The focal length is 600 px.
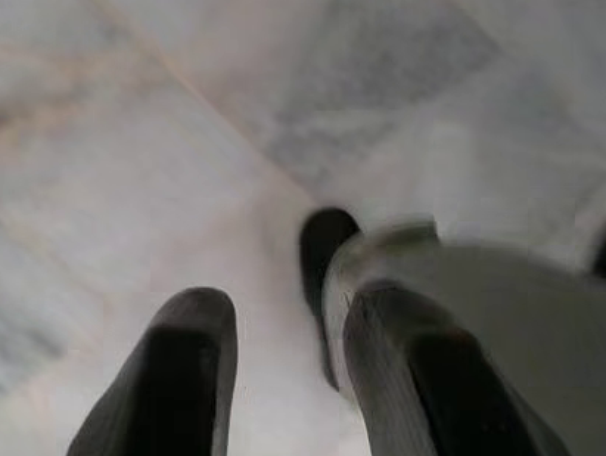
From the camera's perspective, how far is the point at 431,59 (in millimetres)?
647

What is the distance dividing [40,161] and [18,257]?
106mm

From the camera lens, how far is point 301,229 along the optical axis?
643 mm

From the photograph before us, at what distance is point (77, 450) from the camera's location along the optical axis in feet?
0.20

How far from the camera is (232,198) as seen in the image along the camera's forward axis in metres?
0.64

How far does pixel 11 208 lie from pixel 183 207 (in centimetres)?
18.7

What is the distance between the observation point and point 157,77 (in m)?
0.63

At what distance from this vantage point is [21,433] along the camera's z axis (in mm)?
630

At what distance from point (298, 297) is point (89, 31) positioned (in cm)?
35.5

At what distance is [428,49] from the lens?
2.122 ft

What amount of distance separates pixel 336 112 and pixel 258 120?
8.2 centimetres

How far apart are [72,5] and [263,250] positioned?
1.060 ft

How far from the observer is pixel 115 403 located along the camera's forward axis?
6.3 centimetres

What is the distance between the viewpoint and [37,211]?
0.62 meters

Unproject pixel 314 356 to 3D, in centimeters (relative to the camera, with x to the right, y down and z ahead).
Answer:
(1.2, 14.0, 64.8)

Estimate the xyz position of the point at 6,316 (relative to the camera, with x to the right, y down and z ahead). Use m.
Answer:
(-0.324, 0.096, 0.625)

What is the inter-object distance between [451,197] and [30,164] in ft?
1.47

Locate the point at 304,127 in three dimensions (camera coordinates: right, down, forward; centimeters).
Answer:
(0.0, -10.4, 63.9)
